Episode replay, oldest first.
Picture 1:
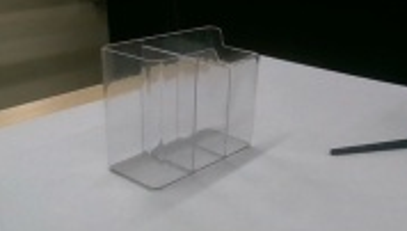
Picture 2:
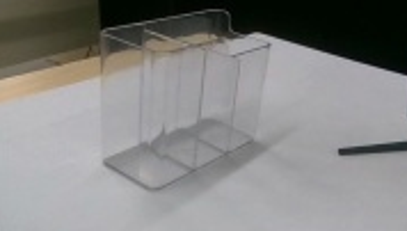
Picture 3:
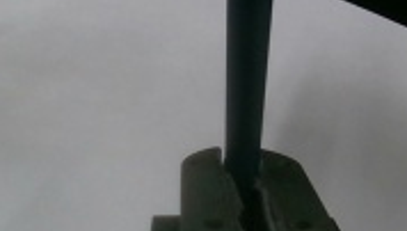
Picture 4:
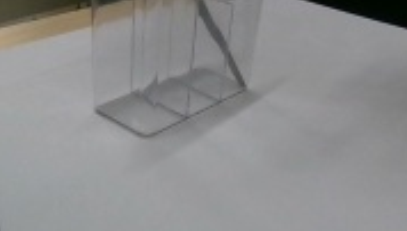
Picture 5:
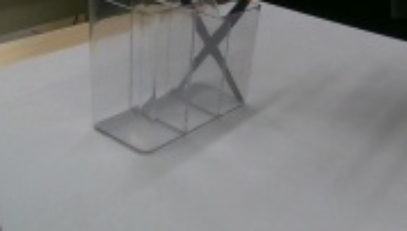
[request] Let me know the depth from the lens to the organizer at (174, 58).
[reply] Looks like 0.332 m.
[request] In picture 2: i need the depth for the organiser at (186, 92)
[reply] 0.329 m.
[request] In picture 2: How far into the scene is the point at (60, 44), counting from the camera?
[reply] Close to 1.916 m.
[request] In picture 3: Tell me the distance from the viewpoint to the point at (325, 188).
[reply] About 0.237 m.
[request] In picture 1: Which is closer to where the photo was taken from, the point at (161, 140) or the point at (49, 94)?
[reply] The point at (161, 140) is closer.
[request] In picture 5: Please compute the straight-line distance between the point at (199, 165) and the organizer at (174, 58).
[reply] approx 0.075 m
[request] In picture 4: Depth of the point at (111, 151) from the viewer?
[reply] About 0.326 m.
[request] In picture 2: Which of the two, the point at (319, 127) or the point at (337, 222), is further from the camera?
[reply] I'd go with the point at (319, 127).
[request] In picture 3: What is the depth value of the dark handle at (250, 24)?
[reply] 0.080 m from the camera.
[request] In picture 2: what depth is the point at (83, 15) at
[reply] It's 1.968 m away.
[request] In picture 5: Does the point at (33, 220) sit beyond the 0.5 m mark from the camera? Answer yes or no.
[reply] No.
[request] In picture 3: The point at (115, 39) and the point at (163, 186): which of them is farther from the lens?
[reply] The point at (115, 39) is further.
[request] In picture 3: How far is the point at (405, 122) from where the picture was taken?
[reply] I'd say 0.312 m.
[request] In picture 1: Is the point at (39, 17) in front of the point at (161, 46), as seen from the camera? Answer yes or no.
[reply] No.
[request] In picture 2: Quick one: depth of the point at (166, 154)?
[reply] Its depth is about 0.337 m.
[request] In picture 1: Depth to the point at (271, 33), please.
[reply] Its depth is about 1.214 m.
